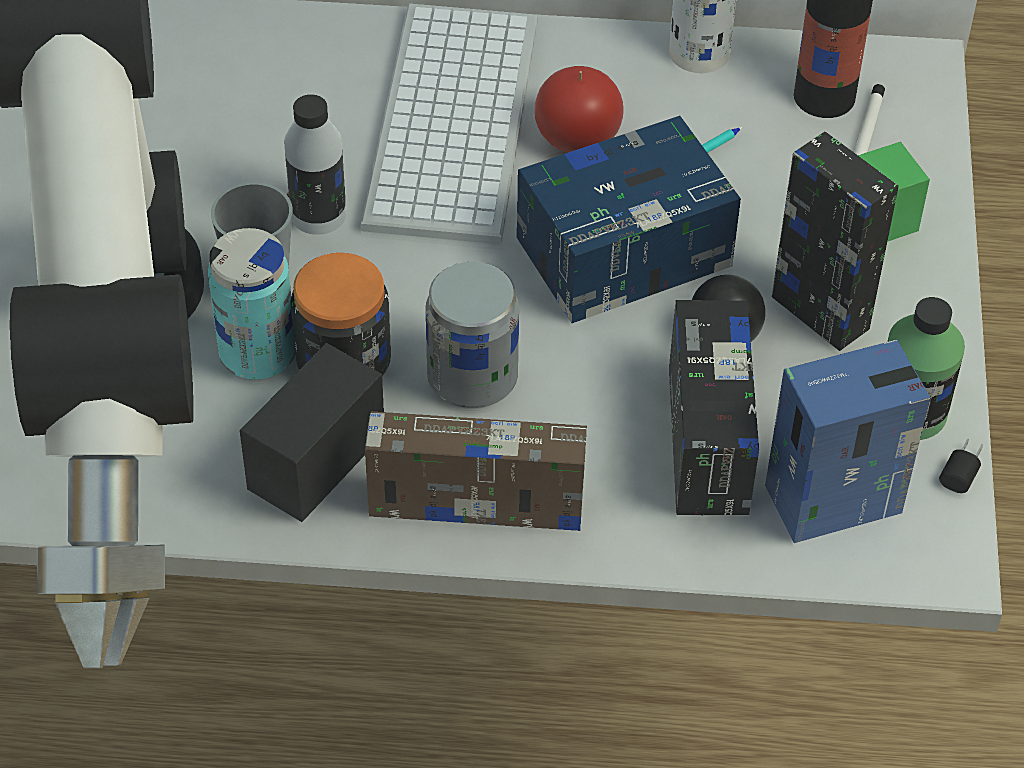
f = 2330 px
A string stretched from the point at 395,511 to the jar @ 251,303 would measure 21 centimetres.
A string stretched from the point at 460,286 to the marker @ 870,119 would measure 50 centimetres.
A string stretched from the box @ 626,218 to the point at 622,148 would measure 9 centimetres.
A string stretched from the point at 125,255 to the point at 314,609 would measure 135 centimetres.
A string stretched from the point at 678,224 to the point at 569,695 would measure 97 centimetres.
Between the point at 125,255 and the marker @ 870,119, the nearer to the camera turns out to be the point at 125,255.
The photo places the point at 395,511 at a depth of 193 centimetres.
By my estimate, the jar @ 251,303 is 194 centimetres from the camera.
